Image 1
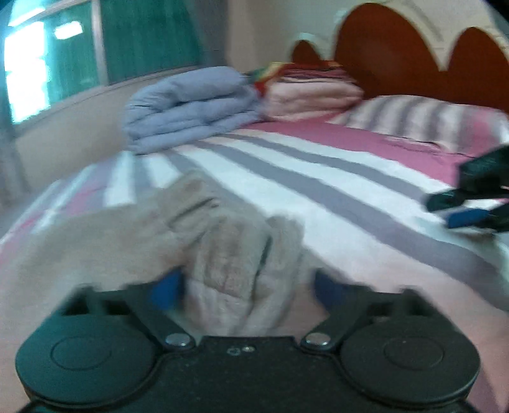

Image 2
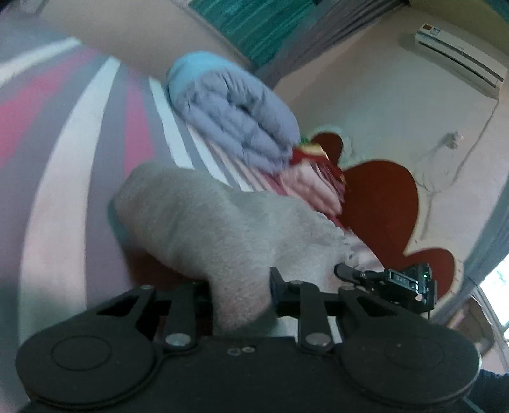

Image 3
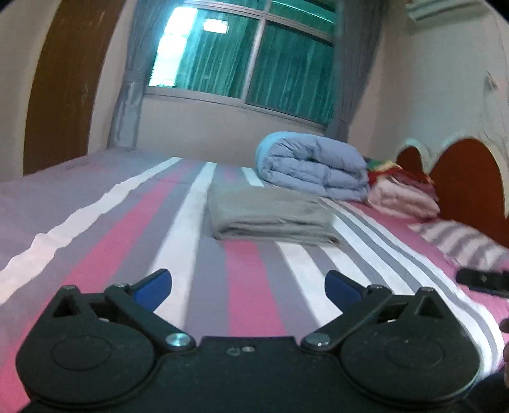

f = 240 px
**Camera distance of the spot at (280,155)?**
38.6 in.

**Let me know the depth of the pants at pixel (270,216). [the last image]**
18.4 in.

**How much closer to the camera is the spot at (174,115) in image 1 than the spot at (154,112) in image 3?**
30.9 in.

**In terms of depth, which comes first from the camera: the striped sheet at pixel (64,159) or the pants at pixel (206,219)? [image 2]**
The pants.

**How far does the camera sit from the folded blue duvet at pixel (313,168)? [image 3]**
39.3 in.

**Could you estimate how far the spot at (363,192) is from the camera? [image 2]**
48.8 in.

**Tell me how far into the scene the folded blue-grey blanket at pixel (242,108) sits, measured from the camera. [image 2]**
29.3 in.

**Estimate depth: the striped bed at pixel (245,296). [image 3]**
10.7 in.

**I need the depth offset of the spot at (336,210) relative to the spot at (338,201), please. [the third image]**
-6.3 in.

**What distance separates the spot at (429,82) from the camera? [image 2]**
42.7 in.

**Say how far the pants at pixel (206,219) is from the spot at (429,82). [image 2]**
72.0 in.

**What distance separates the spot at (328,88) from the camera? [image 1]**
33.5 in.

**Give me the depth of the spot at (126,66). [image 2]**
23.3 in.

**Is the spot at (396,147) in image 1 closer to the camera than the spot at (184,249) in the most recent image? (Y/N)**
N.

